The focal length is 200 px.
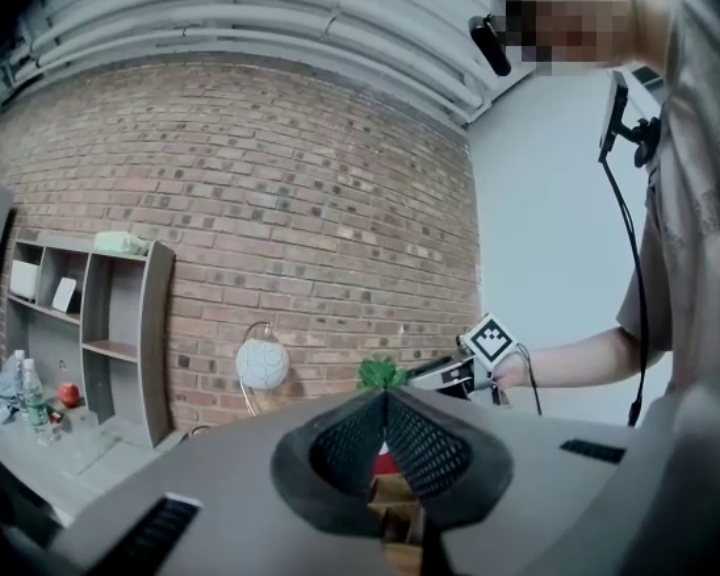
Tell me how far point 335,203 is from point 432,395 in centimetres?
79.7

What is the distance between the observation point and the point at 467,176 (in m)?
1.105

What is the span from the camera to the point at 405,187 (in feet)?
2.964

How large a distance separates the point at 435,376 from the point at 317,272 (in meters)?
0.547

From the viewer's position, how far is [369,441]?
83mm

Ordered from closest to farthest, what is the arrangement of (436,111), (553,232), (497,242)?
(553,232)
(497,242)
(436,111)

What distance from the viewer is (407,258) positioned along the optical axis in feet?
2.836

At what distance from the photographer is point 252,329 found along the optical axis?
24.65 inches

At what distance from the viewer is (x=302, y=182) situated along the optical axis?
0.728 metres

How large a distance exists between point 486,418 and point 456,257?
1.053 m

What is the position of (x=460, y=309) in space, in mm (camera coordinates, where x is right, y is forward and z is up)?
(523, 952, -115)

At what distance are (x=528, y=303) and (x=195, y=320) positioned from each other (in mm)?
1383

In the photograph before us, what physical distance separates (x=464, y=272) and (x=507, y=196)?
1.783 ft

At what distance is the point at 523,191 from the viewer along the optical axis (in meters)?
0.819

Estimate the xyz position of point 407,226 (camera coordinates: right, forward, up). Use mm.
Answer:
(221, 883, 287)

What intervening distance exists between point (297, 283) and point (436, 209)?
791 millimetres

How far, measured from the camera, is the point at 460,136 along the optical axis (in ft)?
3.799

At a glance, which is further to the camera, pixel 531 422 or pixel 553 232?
pixel 553 232

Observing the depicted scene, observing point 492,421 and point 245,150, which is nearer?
point 492,421

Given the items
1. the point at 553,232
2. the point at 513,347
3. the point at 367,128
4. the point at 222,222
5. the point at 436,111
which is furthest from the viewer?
the point at 436,111

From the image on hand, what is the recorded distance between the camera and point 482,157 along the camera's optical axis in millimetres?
1070

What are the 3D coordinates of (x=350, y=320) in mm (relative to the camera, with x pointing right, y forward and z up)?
(-38, 747, -122)

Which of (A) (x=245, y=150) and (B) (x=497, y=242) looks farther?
(B) (x=497, y=242)
